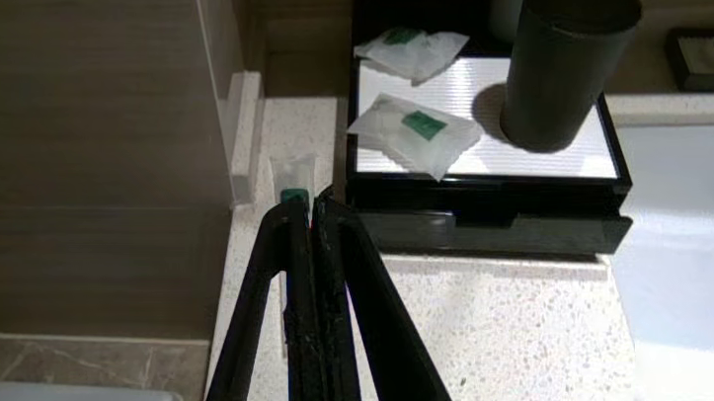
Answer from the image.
- Which has the larger depth value, pixel (x=92, y=298) or pixel (x=229, y=199)?
- pixel (x=92, y=298)
- Could you estimate how far pixel (x=546, y=390) is from the camera?
- about 472 millimetres
- For this image, is pixel (x=288, y=54) less than 600 millimetres away from the camera?
- no
- Quick one: depth of pixel (x=476, y=243)?
- about 534 millimetres
- Say the depth of pixel (x=447, y=302).
- about 520 millimetres
- Find the distance between pixel (x=443, y=309) and the camera.
- about 515 millimetres
